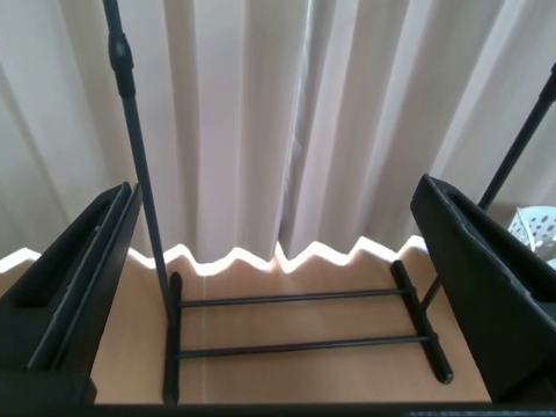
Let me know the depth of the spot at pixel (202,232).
Approx. 118.3 centimeters.
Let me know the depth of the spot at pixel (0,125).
Approx. 87.9 centimeters.
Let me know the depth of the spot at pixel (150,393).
Approx. 98.9 centimeters.
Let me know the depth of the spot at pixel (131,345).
Approx. 108.1 centimeters.
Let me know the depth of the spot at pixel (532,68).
Approx. 98.4 centimeters.
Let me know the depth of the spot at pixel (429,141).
Approx. 108.3 centimeters.
